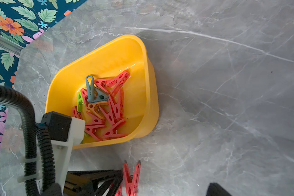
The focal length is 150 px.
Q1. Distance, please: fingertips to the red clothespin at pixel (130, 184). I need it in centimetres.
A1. about 15.9 cm

